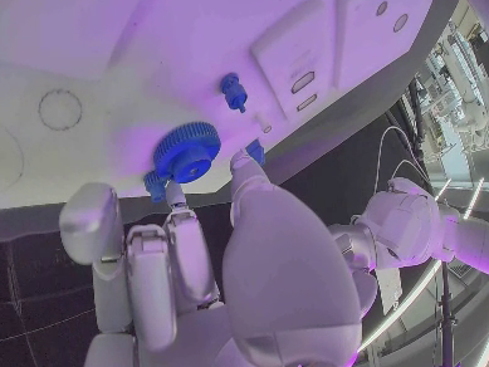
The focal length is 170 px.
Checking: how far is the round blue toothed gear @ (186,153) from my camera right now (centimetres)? around 13.0cm
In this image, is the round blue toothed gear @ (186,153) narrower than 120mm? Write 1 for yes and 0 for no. 1
